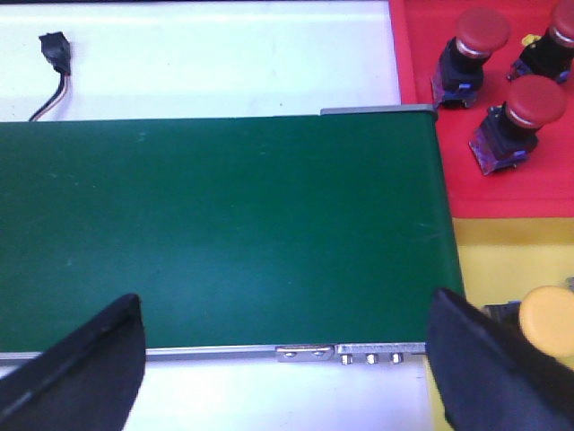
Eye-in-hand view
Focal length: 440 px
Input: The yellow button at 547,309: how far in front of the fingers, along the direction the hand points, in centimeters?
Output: Roughly 11 centimeters
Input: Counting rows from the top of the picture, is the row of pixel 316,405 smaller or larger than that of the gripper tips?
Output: Larger
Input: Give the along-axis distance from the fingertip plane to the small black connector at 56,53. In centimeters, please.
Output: Roughly 31 centimeters
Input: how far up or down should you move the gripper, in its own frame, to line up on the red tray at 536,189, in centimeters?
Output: Down: 4 centimeters
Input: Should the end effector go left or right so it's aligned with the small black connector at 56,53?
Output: Left
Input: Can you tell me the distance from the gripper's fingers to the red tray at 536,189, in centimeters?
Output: Roughly 31 centimeters
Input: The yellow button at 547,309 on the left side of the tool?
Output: No
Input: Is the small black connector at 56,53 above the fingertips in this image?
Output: Yes
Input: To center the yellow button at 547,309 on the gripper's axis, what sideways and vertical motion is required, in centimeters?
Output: Right: 14 centimeters, down: 7 centimeters
